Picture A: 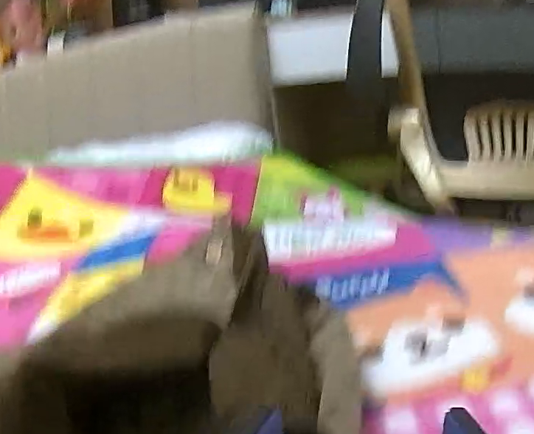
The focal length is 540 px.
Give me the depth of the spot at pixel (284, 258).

20.5 inches

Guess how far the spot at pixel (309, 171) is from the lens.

41.7 inches

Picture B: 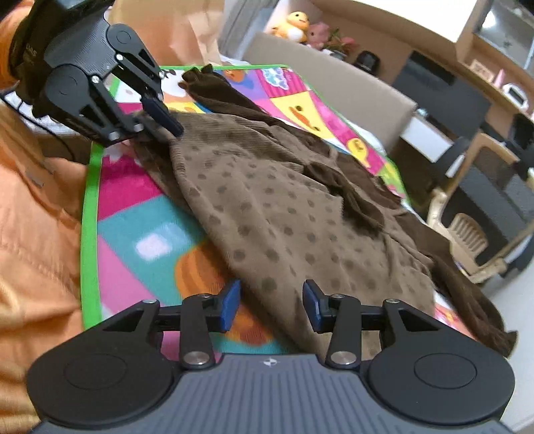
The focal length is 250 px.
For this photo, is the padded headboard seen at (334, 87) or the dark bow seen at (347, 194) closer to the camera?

the dark bow

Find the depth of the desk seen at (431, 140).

45.1 inches

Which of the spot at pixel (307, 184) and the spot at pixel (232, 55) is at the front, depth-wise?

the spot at pixel (307, 184)

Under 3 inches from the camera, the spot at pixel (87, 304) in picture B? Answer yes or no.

no

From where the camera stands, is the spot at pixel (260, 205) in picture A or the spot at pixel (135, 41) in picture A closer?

the spot at pixel (260, 205) in picture A

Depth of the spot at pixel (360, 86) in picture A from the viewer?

41.8 inches

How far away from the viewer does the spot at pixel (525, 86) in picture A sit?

38.8 inches

